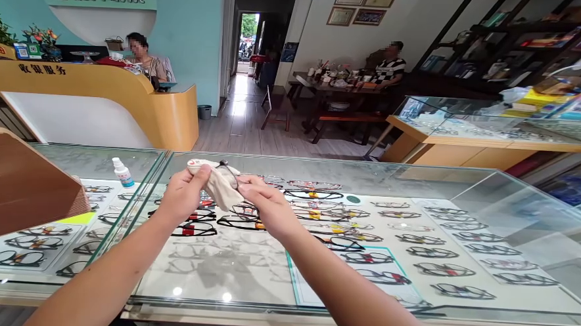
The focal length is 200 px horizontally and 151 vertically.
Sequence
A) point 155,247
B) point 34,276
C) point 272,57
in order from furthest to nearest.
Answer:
point 272,57 → point 34,276 → point 155,247

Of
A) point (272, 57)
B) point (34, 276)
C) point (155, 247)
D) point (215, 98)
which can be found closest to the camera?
point (155, 247)

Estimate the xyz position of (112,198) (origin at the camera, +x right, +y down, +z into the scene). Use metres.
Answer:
(-0.654, 0.173, 0.596)

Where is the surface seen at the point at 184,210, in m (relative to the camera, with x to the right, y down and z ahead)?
(-0.147, 0.090, 0.256)

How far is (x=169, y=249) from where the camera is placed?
497 mm

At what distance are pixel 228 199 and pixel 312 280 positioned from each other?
19.2cm

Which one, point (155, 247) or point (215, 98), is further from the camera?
point (215, 98)

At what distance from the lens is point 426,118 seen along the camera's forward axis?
247.5cm

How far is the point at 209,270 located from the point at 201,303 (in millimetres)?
96

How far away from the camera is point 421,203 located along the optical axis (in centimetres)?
104.5

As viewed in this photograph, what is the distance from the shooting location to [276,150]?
2.608m

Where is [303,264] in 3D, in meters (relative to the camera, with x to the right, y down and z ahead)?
(0.017, 0.190, 0.293)

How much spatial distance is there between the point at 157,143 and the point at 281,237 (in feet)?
6.546

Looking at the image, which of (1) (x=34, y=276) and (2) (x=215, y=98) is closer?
(1) (x=34, y=276)

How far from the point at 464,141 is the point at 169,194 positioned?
2.490m

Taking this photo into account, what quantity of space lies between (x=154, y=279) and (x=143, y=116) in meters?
1.788

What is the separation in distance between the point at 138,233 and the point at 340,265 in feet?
0.928

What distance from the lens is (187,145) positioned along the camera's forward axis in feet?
6.902

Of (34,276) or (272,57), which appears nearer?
(34,276)

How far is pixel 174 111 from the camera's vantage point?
172.7 cm

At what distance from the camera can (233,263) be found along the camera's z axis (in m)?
0.525

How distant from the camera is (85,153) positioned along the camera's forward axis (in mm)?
765

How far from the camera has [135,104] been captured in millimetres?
1488
